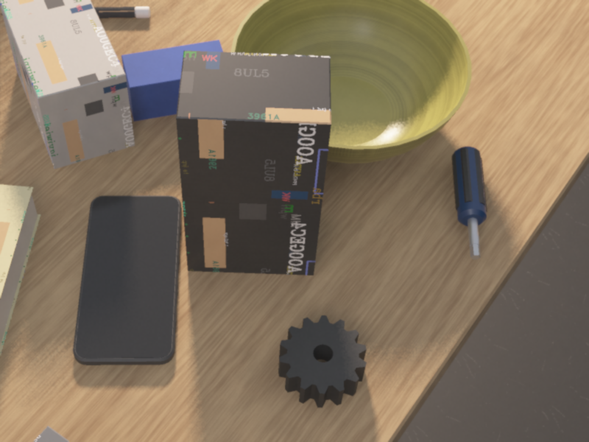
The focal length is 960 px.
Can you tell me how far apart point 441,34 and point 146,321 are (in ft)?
1.12

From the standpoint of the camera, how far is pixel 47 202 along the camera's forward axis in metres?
0.74

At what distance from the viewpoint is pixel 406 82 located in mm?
819

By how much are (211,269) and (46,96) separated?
0.569 feet

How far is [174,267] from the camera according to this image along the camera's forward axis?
0.70 metres

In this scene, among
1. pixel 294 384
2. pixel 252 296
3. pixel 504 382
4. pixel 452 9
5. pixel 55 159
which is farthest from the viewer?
pixel 504 382

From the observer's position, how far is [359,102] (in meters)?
0.81

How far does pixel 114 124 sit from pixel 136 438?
0.825 feet

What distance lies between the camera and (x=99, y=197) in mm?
736

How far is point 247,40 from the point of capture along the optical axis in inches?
30.94

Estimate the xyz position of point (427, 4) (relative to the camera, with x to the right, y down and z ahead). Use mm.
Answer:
(111, -180, 801)

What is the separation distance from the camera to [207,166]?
2.007ft

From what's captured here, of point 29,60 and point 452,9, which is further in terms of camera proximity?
point 452,9

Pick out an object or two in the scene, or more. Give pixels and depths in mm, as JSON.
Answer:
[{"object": "box", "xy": [252, 160], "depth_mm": 606}, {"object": "phone", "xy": [129, 281], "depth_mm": 692}, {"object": "bowl", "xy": [372, 67], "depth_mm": 834}, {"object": "gear", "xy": [316, 373], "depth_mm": 641}]

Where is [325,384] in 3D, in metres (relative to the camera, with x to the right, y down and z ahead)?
(0.021, 0.109, 0.636)

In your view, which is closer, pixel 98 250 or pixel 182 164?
pixel 182 164

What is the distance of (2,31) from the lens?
0.85m

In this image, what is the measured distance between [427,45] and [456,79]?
0.05 metres
